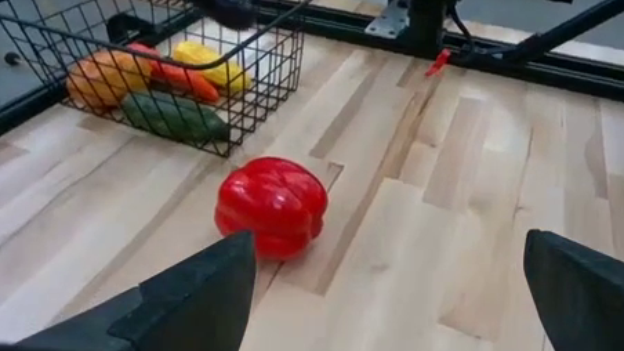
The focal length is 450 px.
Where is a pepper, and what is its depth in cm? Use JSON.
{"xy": [272, 194], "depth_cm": 34.1}
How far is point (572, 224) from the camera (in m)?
0.423
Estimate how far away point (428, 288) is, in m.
0.362
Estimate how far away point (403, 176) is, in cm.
46.7
